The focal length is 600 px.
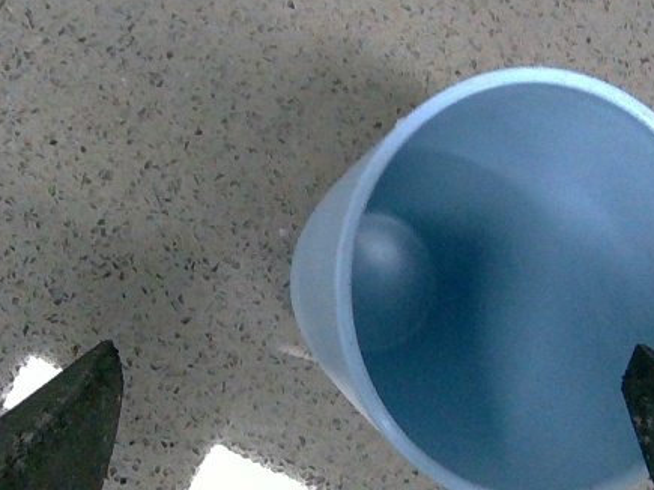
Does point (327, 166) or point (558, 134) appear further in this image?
point (327, 166)

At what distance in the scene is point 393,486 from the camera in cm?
20.3

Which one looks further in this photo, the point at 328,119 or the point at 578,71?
the point at 578,71

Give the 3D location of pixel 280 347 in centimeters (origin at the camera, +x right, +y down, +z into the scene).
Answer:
(-1.5, 3.4, 19.6)

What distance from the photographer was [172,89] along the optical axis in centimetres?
19.2

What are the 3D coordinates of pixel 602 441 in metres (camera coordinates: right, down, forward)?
(0.053, 0.038, 0.116)

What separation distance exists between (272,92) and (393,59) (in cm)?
4.6

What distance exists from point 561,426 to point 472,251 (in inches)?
2.89

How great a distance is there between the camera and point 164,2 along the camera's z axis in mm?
194

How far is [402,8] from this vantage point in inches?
8.54

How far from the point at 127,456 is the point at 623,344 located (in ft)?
0.468

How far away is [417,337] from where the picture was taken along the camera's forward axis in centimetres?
20.6

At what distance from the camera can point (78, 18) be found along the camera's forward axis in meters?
0.187

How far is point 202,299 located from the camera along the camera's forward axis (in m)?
0.190

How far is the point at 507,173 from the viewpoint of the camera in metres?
0.154

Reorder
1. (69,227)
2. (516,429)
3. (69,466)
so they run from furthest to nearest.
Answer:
(69,227) > (516,429) > (69,466)

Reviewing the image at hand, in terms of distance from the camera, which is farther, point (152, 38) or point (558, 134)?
point (152, 38)

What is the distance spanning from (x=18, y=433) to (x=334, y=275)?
0.163 feet

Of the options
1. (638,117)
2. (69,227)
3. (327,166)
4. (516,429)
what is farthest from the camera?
(327,166)

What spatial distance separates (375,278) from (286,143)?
0.179 ft

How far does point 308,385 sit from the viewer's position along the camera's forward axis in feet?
0.648

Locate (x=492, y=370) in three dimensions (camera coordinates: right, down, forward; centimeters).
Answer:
(4.5, 3.4, 16.5)
